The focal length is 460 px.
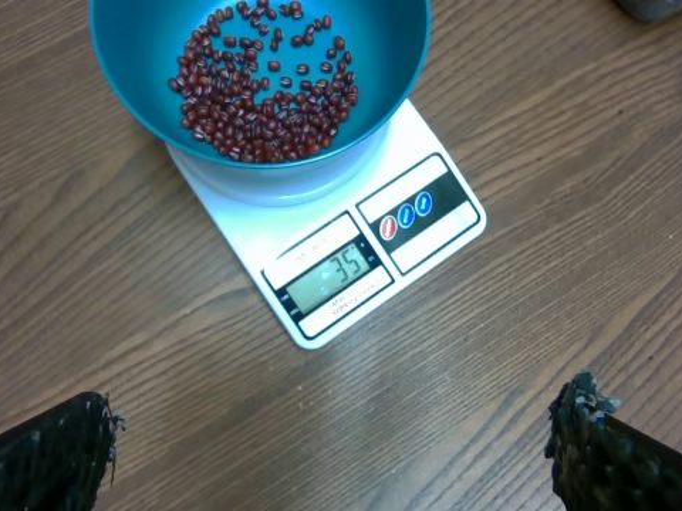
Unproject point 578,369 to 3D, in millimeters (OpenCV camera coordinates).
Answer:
(162, 78, 313)

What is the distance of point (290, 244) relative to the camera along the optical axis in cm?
28.9

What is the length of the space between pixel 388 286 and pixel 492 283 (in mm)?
77

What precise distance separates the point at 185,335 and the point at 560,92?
0.32 meters

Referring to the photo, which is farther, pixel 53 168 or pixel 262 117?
pixel 53 168

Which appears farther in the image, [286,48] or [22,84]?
[22,84]

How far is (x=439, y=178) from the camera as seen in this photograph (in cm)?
30.5

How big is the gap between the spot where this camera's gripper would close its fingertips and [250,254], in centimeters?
20.2

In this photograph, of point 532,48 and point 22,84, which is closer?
point 22,84

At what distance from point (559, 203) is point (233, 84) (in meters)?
0.24

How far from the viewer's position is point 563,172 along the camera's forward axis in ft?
1.10

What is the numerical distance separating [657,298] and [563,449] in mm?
293

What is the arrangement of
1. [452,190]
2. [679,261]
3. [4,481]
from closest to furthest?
[4,481], [452,190], [679,261]

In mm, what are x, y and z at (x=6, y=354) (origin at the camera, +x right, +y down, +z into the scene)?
(-211, 62, 286)

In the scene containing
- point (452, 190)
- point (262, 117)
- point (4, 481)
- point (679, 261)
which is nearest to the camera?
point (4, 481)

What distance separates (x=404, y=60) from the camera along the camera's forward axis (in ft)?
0.82

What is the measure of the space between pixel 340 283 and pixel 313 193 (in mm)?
58

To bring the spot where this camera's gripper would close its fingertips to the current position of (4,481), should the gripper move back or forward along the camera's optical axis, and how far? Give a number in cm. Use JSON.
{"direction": "back", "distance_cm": 2.9}

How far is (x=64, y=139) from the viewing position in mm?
311

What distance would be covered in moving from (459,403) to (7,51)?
393 millimetres

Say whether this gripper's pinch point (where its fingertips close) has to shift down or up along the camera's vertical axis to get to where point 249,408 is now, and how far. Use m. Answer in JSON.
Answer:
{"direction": "down", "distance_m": 0.063}

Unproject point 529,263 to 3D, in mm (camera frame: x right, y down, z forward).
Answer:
(131, 5, 322)

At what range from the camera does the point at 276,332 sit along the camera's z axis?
0.30m

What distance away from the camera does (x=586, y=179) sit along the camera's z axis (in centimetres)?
33.6

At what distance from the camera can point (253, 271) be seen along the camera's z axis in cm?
28.6

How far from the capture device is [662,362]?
318 millimetres

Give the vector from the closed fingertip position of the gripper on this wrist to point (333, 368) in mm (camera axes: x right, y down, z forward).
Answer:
(-3, 40, 206)
